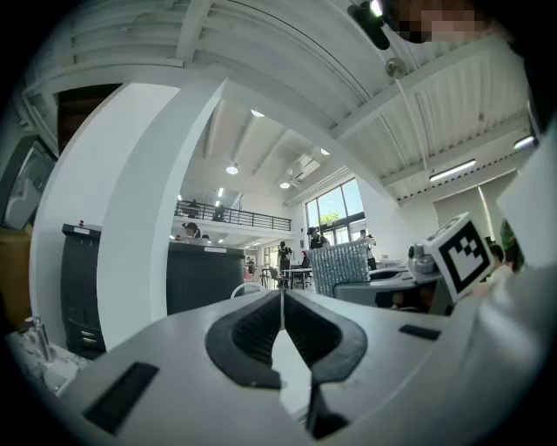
Query: Looking at this photo, what's the depth of pixel (209,266)? Measure in metres. Round it.
Result: Around 0.7 m.
Query: Looking at this photo, what's the depth of pixel (271,125)? Measure in metres. Round it.
Result: Around 4.1 m.
Query: Looking at this photo, what's the depth of pixel (213,300)? Measure in metres. Round it.
Result: Around 0.6 m.
Query: Looking at this photo, what's the depth of pixel (255,154)? Measure in metres. Round it.
Result: Around 5.5 m.
Query: Looking at this photo, what's the depth of pixel (386,161)? Measure in metres. Round it.
Result: Around 2.0 m.
Query: Looking at this photo, what's the depth of pixel (191,265)? Measure in metres. Round it.
Result: Around 0.6 m.
